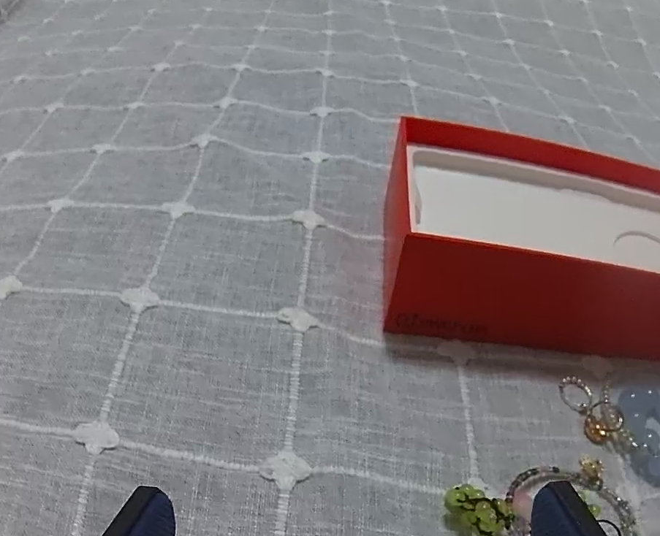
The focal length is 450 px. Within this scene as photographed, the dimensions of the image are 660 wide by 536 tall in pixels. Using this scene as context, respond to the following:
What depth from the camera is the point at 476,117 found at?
1.333 feet

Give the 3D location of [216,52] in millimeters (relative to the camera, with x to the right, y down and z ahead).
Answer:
(-108, -208, 475)

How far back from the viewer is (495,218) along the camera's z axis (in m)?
0.243

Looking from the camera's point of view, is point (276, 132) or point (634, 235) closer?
point (634, 235)

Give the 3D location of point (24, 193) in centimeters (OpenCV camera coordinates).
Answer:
(-19.1, -5.2, 29.6)

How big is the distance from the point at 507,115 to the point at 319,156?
0.620 feet

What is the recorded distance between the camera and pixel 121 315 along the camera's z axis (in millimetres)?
225

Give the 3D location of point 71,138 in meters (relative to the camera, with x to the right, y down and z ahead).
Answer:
(-0.185, -0.098, 0.347)

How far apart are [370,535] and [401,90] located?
360mm

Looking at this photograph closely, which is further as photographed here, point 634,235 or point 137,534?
point 634,235

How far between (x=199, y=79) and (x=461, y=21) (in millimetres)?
373

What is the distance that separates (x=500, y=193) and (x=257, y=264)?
0.125 metres

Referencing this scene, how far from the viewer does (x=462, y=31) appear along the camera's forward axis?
59.9 cm

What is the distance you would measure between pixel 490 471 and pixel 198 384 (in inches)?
4.66

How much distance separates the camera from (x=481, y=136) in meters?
0.262

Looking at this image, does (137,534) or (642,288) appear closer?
(137,534)

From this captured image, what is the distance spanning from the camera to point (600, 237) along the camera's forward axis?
245 millimetres

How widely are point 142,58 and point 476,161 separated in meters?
0.352

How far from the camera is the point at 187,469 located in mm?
176

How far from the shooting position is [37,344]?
0.687 ft

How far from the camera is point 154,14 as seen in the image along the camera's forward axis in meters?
0.585

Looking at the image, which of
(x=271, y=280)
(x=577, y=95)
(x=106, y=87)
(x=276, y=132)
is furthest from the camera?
(x=577, y=95)

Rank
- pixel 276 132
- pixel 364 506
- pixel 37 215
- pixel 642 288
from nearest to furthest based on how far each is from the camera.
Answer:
pixel 364 506
pixel 642 288
pixel 37 215
pixel 276 132
